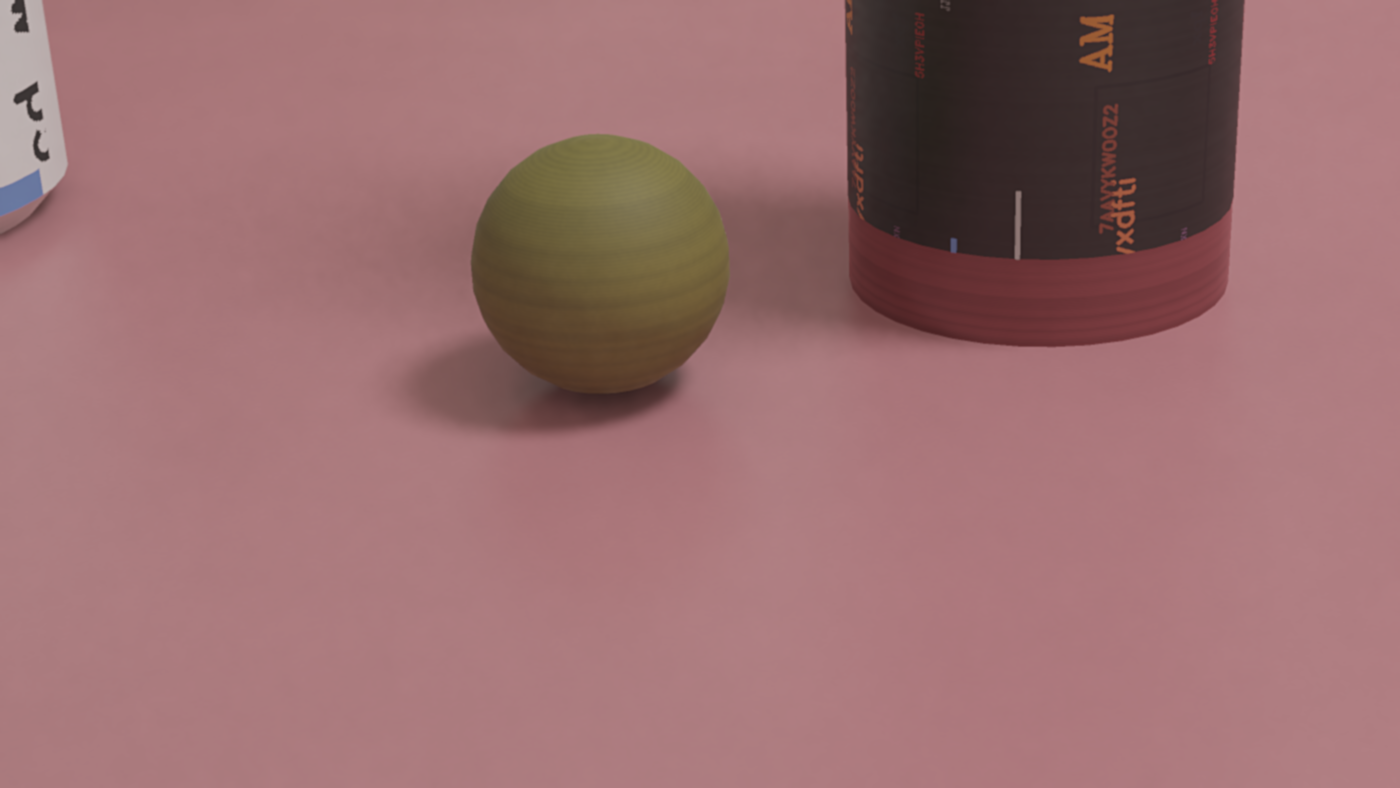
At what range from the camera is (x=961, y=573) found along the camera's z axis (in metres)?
0.309

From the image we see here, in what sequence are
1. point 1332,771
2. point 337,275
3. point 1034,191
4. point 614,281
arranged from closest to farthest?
point 1332,771
point 614,281
point 1034,191
point 337,275

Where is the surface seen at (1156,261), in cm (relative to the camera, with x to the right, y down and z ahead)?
(7.3, -2.1, 37.4)

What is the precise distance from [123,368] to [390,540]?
8.2cm

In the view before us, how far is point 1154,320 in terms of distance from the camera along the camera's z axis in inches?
14.87

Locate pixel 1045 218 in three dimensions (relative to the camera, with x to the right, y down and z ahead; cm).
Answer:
(5.4, -2.7, 36.7)

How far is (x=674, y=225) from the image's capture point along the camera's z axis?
0.346m

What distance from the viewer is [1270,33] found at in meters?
0.533

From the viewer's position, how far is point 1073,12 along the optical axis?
1.158 ft

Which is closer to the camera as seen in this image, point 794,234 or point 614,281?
point 614,281

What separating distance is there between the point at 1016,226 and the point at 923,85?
26 mm

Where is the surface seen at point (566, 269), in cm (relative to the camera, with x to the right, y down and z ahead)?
(-1.9, -1.8, 34.2)

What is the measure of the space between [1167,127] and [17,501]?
18.2 cm

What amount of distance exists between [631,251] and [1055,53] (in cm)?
7.2

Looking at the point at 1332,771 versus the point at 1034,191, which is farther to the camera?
the point at 1034,191

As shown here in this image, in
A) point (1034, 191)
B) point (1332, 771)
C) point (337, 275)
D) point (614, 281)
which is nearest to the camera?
point (1332, 771)

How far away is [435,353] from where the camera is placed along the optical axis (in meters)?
0.383

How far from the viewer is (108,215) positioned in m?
0.452

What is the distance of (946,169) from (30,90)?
0.179m

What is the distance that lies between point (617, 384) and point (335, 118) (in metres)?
0.172

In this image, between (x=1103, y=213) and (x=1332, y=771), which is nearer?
(x=1332, y=771)

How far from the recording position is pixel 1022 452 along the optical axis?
0.341 metres

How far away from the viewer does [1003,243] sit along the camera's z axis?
370 millimetres
